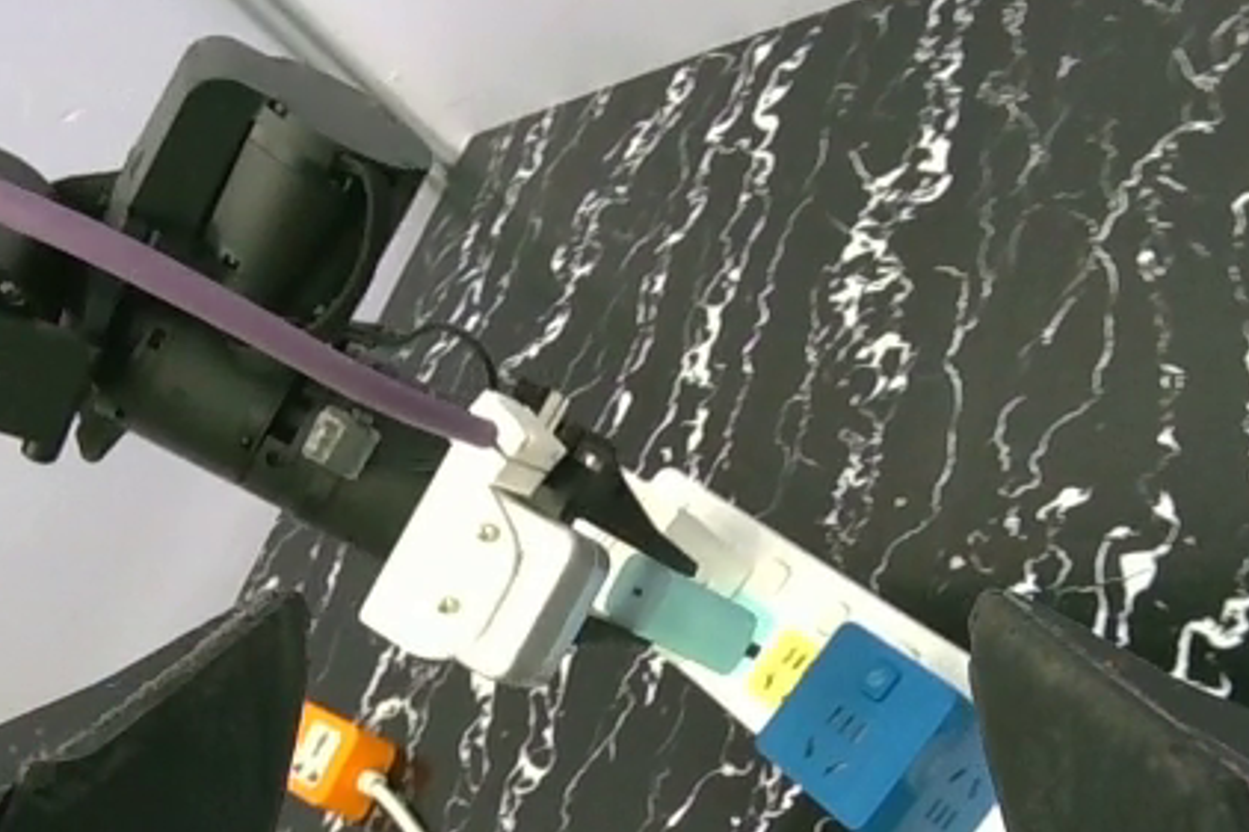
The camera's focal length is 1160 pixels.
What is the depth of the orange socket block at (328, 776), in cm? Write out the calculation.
Actual size: about 5.1 cm
Edge pixels: (314, 806), (355, 724)
Size in pixels = sqrt((355 - 314)^2 + (806 - 724)^2) = 92 px
Distance = focal length * actual size / size in pixels = 1160 * 5.1 / 92 = 64.3 cm
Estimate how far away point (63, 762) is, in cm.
9.1
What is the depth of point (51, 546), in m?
0.861
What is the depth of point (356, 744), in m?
0.668
